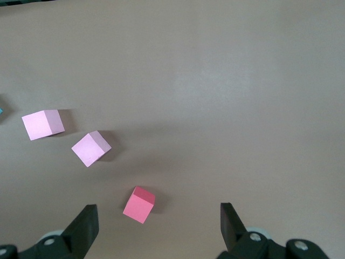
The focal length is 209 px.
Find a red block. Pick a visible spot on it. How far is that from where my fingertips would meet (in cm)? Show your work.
Where the fingertips would meet: pixel (159, 206), depth ~ 16.4 cm
Red block: pixel (139, 205), depth ~ 52.9 cm
Forward = object depth - fingertip depth = 52.9 - 16.4 = 36.5 cm
Right of the fingertips ~ -7.8 cm
Down from the fingertips ~ 13.1 cm
Straight-line distance = sqrt(forward**2 + right**2 + down**2) = sqrt(36.5**2 + (-7.8)**2 + 13.1**2) = 39.6 cm
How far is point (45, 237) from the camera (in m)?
0.104
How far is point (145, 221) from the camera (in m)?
0.596
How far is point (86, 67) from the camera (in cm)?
55.2
